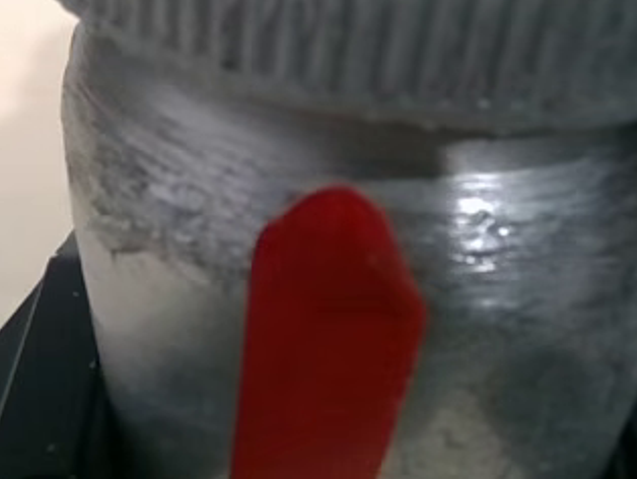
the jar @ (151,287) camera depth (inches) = 2.2
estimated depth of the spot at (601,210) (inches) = 2.2
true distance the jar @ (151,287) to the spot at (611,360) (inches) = 1.3
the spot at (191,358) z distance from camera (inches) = 2.2
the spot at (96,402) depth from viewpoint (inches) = 2.5
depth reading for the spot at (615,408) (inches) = 2.5
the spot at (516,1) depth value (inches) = 1.9
